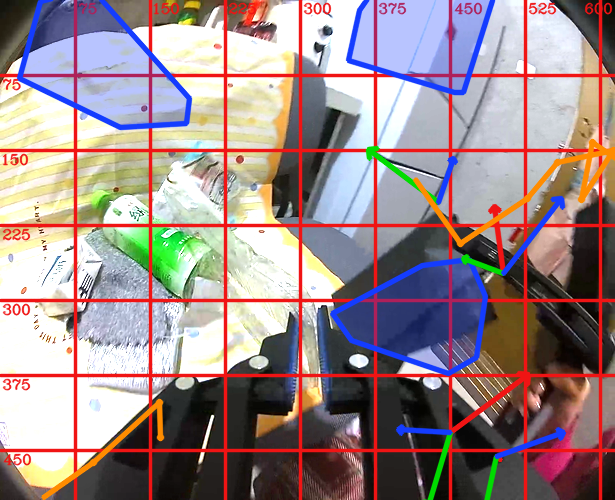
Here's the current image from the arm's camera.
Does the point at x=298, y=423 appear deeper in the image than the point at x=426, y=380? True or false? true
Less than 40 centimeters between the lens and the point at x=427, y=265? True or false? true
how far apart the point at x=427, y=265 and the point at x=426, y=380 13.1 centimeters
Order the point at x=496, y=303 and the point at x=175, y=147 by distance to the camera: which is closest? the point at x=175, y=147
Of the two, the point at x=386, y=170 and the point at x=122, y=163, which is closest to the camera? the point at x=122, y=163
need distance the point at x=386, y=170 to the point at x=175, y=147 51.3 centimeters
